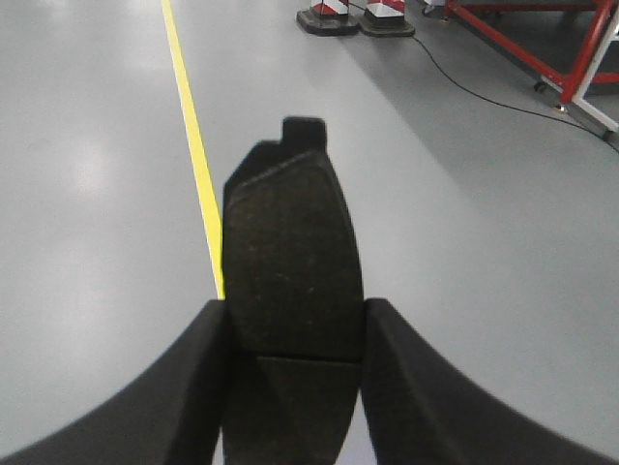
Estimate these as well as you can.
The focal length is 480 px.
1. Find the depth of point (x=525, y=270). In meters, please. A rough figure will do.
It's roughly 1.59 meters from the lens.
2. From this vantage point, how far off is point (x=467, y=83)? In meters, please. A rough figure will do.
It's 2.69 meters away.
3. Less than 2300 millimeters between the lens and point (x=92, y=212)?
Yes
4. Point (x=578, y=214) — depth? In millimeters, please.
It's about 1858 millimeters away.
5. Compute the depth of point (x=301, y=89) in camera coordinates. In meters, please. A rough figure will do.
I'd say 2.47 meters.
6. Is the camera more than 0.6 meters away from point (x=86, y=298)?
Yes
